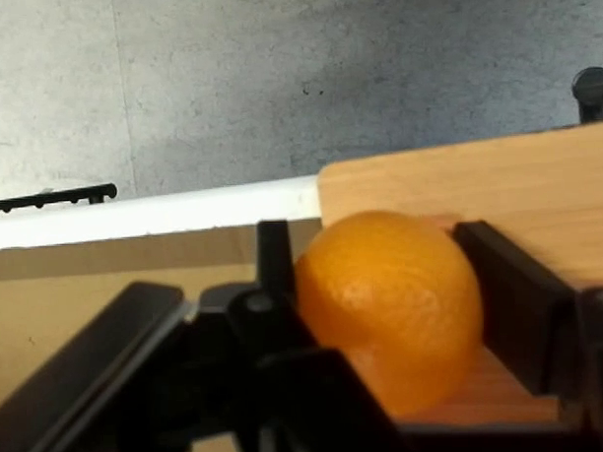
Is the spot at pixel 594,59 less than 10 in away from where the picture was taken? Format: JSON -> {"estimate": false}
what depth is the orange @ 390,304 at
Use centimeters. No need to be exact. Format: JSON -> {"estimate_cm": 15}
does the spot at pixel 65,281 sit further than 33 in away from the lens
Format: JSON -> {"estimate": false}
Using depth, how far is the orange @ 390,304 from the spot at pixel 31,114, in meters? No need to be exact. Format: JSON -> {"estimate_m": 0.90}
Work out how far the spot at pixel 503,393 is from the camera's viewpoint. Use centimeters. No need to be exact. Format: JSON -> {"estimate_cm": 17}
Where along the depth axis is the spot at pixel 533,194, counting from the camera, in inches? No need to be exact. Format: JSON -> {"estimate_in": 7}
